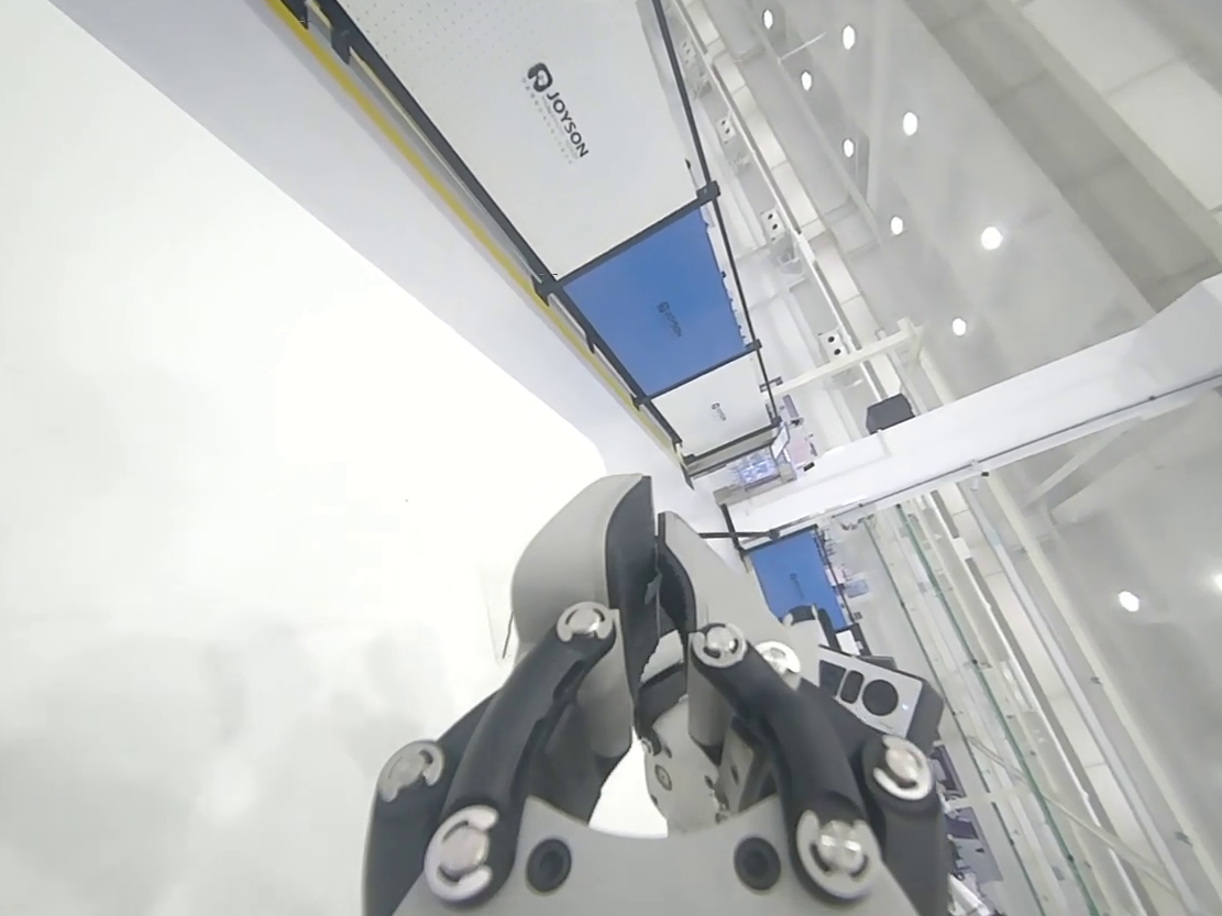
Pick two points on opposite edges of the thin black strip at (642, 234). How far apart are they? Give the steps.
Actual span ≈ 81.6 cm
Endpoints: (557, 290), (717, 187)
Apparent span = √((717 − 557)² + (290 − 187)²) = 190 px
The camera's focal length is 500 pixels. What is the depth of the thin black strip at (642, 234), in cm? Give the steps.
Distance from the camera = focal length × actual span ÷ apparent span = 500 × 81.6 ÷ 190 = 214.7 cm
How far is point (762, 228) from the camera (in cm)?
520.8
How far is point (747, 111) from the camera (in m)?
5.298
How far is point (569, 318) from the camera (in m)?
2.533
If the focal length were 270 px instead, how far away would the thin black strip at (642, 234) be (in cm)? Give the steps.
Distance from the camera = focal length × actual span ÷ apparent span = 270 × 81.6 ÷ 190 = 116.0 cm
